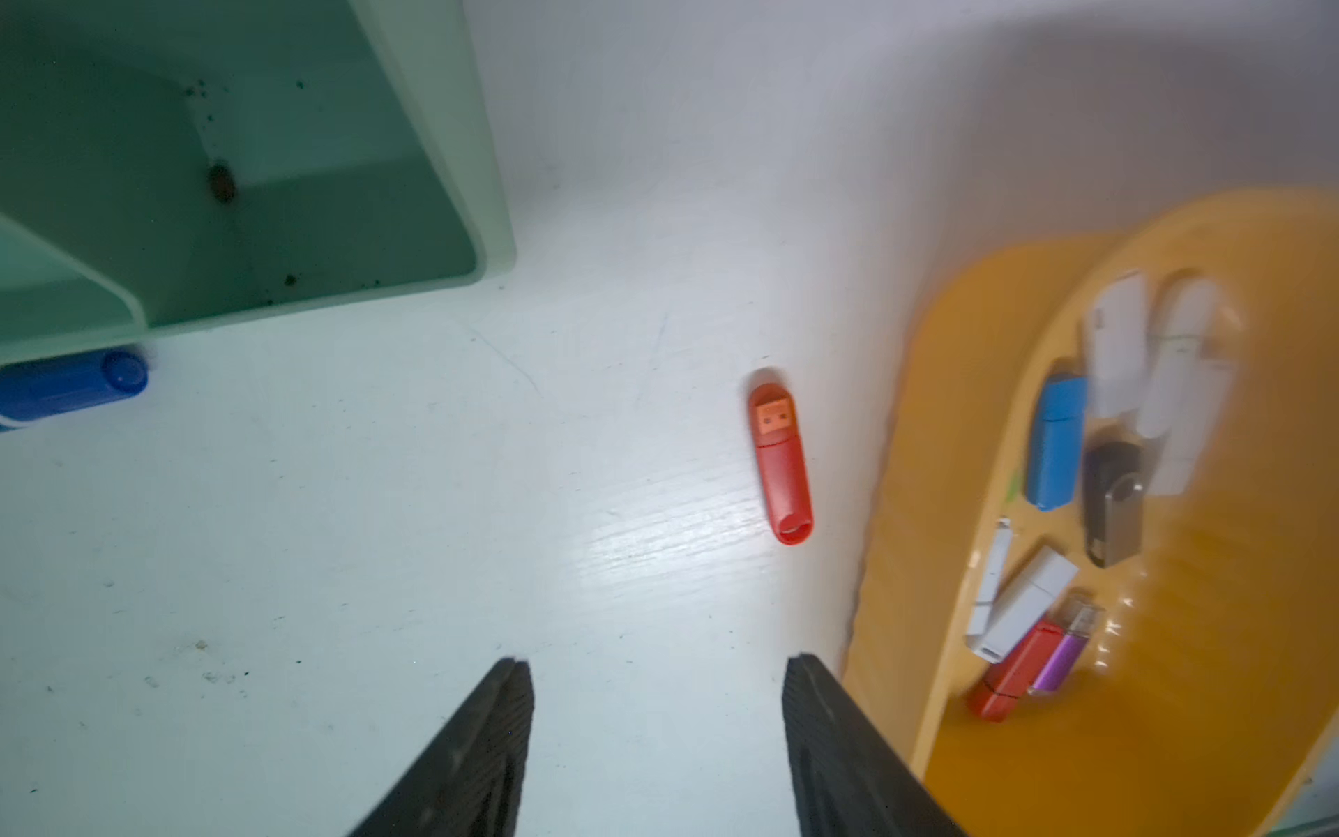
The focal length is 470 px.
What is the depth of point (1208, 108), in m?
0.163
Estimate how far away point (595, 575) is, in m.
0.195
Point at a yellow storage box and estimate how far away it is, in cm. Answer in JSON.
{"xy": [941, 406], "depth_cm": 15.0}
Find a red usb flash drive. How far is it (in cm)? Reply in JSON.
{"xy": [782, 464], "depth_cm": 17.9}
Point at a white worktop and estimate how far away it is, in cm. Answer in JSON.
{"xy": [362, 543], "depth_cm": 18.0}
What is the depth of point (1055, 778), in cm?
21.9
